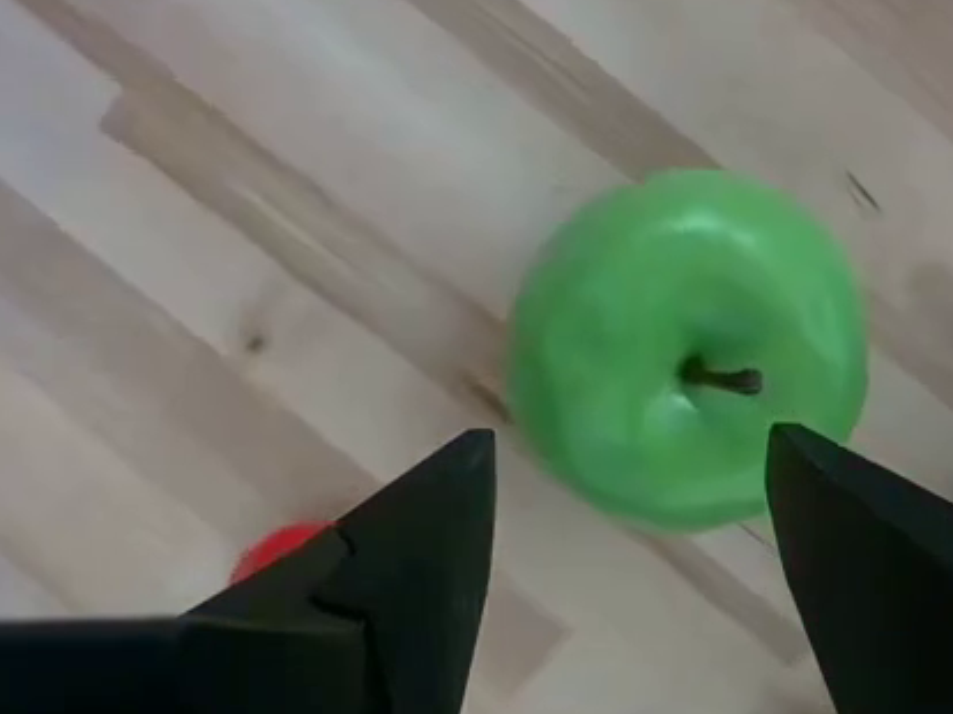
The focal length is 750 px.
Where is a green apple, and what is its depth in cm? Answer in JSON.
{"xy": [689, 344], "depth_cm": 14.1}
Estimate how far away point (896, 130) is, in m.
0.202
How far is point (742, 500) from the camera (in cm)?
14.7
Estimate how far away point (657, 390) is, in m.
0.142
